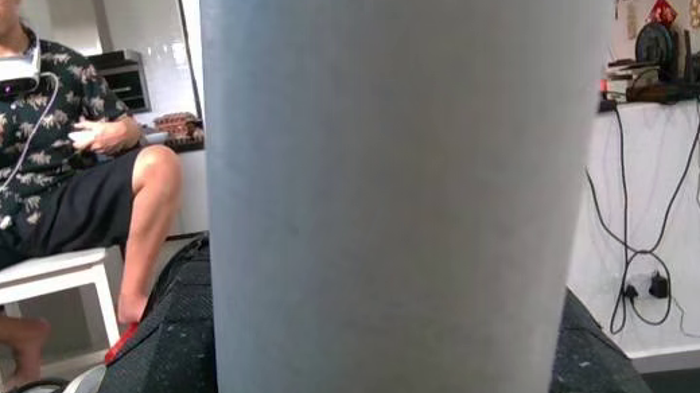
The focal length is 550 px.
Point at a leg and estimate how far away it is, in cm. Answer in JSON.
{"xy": [393, 189], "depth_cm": 5.0}
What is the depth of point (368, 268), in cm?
5.2
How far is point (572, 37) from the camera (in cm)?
5.0
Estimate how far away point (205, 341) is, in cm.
6.7
